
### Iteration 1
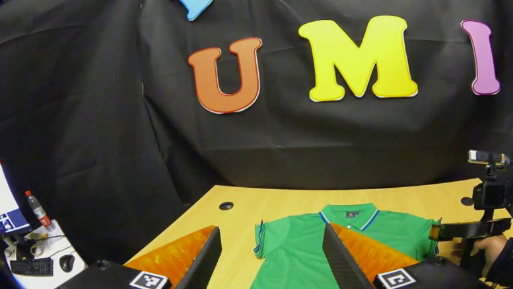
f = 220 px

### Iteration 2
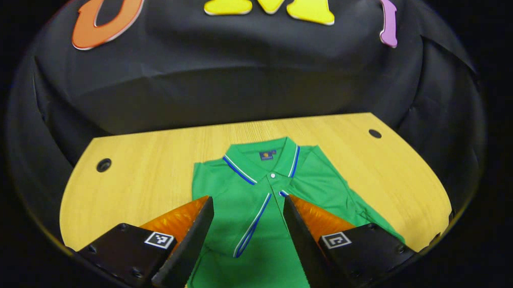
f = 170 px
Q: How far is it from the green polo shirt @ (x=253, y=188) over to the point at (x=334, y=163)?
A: Roughly 19.6cm
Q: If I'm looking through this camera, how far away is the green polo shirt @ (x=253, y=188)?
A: Roughly 29.5cm
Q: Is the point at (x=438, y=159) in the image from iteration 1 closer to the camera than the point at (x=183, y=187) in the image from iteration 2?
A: No
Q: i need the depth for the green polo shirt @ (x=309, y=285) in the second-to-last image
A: Roughly 33.1cm
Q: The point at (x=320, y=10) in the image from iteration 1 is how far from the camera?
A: Roughly 54.3cm
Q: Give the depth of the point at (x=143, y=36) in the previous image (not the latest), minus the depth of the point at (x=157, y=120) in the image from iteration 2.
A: 40.6cm
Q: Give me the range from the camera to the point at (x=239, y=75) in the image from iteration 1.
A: Roughly 72.2cm
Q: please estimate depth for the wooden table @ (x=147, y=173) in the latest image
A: Roughly 29.7cm
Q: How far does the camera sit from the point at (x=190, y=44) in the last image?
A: Roughly 28.7cm
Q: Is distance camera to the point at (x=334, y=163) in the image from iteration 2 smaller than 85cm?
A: Yes
